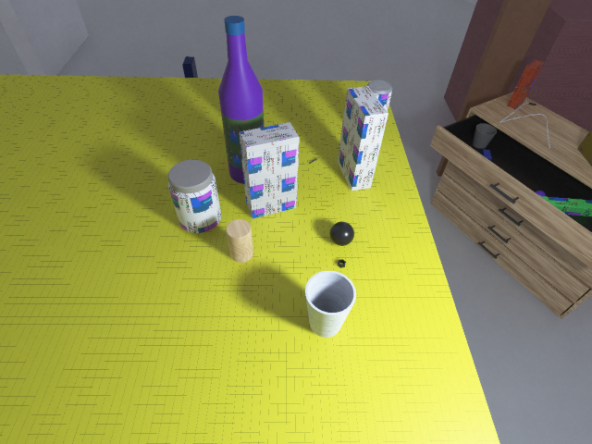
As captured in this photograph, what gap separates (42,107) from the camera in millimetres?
937

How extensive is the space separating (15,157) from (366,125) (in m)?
0.734

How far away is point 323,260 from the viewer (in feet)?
2.144

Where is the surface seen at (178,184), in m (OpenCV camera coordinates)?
(-0.187, -0.059, 0.604)

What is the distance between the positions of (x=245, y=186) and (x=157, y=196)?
0.186 meters

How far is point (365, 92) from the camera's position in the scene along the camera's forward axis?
27.17 inches

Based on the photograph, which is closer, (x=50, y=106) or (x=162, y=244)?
(x=162, y=244)

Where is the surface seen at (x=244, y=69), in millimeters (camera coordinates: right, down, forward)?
(-83, -247, 618)

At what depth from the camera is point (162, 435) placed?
47.1cm

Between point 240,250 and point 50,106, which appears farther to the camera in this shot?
point 50,106

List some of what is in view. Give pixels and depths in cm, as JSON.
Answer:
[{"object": "bottle", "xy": [239, 95], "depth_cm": 63.2}, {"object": "jar", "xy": [194, 195], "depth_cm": 61.4}, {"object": "box", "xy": [361, 137], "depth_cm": 67.3}, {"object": "cylinder", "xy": [240, 240], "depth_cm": 60.2}]

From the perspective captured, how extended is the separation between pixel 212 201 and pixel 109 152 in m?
0.343

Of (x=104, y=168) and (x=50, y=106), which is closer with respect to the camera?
(x=104, y=168)

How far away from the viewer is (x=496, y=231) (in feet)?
5.640

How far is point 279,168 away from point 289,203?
0.296 feet

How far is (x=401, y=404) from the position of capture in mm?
502

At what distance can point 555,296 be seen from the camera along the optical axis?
157.9cm

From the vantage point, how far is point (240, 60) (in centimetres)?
60.8
